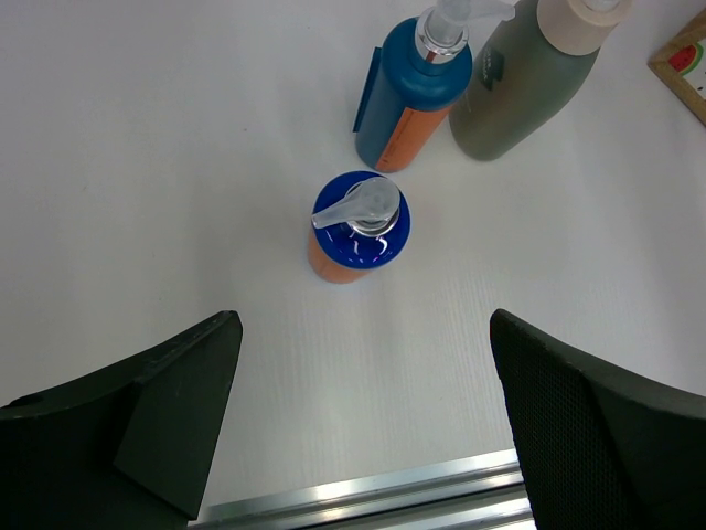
Input: Is the beige cap left or right of the robot hand?
Output: Right.
Input: Would a 100mm advance of the TCP along its approach vector fall short of the beige cap?
Output: Yes.
